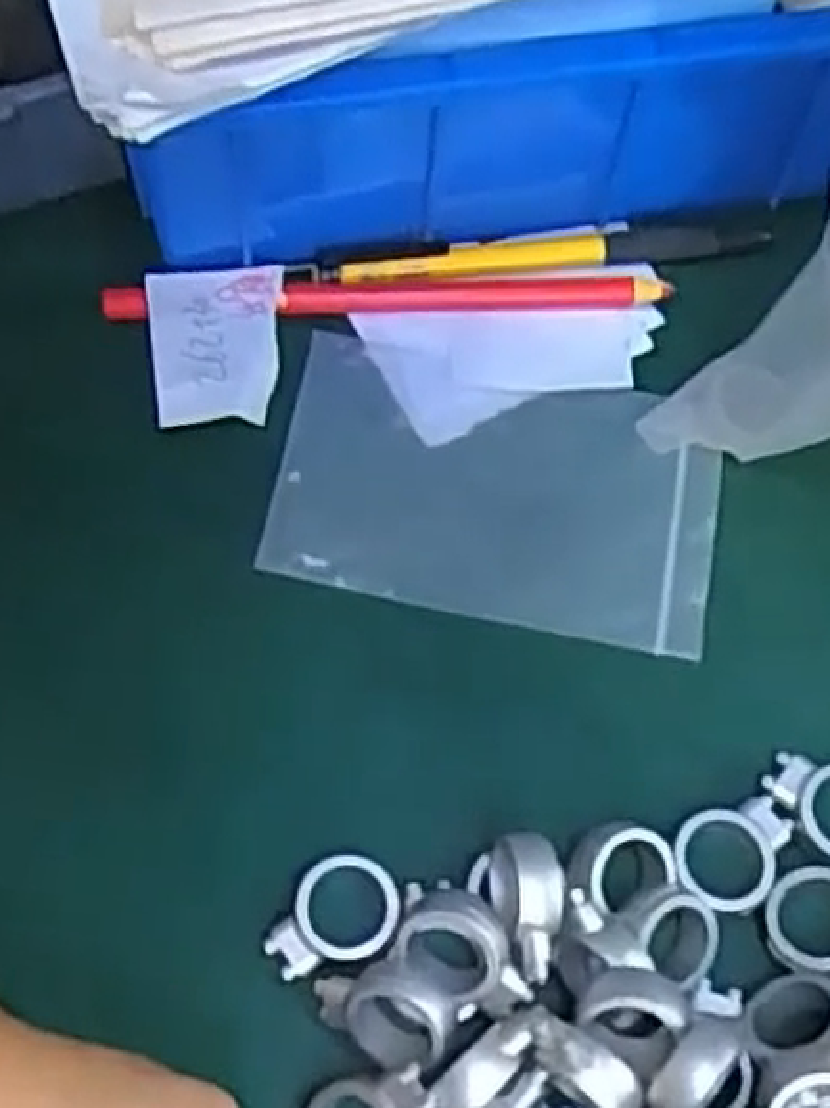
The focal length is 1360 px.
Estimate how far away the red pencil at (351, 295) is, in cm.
41.3
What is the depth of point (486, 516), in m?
0.388
